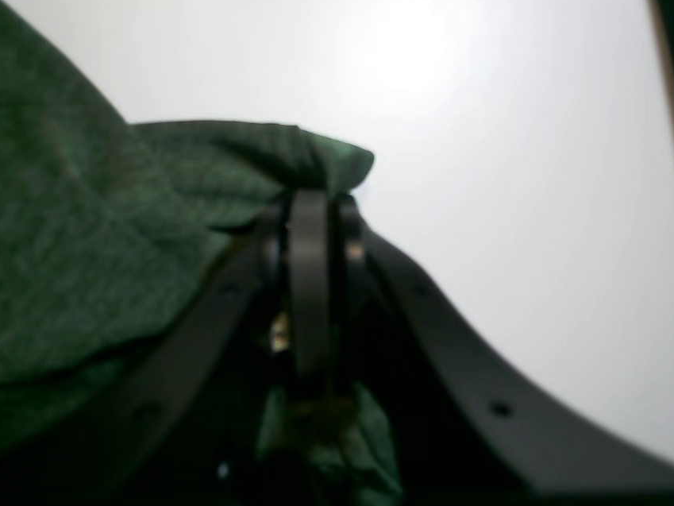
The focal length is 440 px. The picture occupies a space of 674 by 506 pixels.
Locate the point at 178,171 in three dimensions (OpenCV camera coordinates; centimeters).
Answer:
(-4.1, -2.1, 11.1)

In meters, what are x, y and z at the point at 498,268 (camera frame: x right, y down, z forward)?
(0.056, 0.005, 0.152)

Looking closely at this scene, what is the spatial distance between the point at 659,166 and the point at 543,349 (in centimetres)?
8.2

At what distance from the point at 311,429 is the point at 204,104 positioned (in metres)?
0.094

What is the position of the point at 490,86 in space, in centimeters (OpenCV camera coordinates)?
(5.0, -5.5, 14.5)

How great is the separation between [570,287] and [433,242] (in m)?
0.058

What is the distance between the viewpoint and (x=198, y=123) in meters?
0.114

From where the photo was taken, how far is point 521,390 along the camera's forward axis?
0.205 feet

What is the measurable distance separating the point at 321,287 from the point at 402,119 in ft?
0.233

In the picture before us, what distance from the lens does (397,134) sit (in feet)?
0.457

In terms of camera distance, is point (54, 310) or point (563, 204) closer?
point (54, 310)

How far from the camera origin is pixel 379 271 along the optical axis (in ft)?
0.295

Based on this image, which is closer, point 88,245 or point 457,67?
point 88,245

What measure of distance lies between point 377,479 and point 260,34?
0.421 ft

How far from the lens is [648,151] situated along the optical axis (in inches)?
6.45

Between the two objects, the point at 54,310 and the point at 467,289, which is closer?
the point at 54,310

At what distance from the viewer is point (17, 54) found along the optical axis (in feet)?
0.340

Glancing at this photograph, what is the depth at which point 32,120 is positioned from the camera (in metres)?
0.103

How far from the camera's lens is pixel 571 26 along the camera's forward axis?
0.151m

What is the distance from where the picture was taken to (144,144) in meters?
0.110

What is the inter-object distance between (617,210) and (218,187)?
143mm
